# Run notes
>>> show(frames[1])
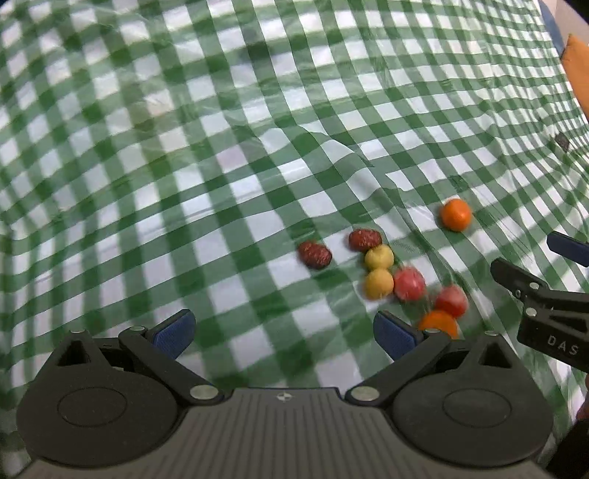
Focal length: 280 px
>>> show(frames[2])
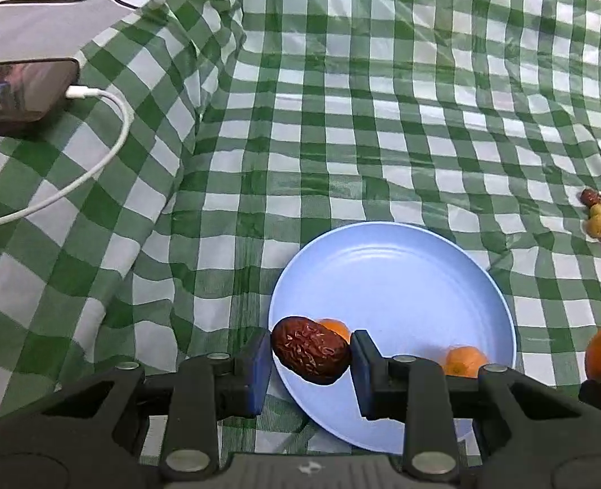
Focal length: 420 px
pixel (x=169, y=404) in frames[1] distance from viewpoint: 5.1 cm
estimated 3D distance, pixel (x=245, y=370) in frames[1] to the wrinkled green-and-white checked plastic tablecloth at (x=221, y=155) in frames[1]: 25.9 cm
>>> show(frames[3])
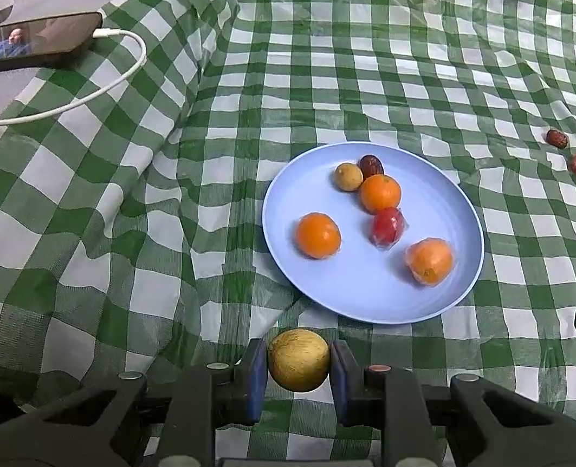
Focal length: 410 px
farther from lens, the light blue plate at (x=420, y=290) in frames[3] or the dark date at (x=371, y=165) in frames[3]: The dark date
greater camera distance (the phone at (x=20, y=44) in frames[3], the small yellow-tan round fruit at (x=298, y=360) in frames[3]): The phone
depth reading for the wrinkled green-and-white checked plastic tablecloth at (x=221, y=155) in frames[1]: 33.5 cm
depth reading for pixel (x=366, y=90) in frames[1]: 36.0 cm
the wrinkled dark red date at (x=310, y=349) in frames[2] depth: 13.0 cm
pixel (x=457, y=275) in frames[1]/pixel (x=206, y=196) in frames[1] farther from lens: Pixel (x=206, y=196) in frames[1]
